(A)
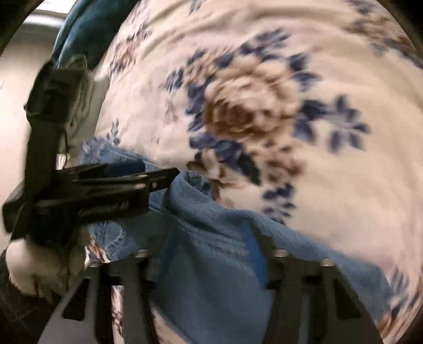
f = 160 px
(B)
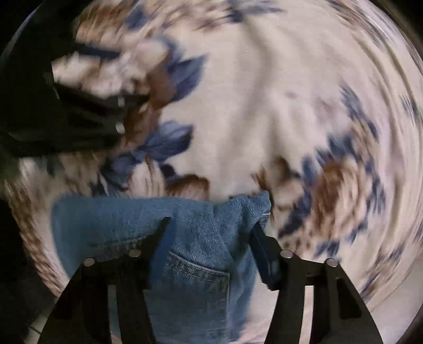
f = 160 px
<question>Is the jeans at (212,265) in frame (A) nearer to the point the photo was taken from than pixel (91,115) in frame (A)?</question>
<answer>yes</answer>
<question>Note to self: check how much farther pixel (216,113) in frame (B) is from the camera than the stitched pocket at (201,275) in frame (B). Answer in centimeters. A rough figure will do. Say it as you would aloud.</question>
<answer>four centimetres</answer>
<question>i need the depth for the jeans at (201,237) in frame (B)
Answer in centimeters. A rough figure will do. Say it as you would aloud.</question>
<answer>ten centimetres</answer>
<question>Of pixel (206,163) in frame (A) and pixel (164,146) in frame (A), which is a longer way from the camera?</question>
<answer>pixel (164,146) in frame (A)</answer>
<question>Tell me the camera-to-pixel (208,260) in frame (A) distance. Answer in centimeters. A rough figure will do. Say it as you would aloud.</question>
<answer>fourteen centimetres</answer>
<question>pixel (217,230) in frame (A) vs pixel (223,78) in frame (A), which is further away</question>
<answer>pixel (223,78) in frame (A)</answer>
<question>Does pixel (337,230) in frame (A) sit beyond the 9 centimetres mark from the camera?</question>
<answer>yes</answer>
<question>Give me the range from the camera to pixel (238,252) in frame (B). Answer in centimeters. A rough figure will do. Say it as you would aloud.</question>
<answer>ten centimetres</answer>
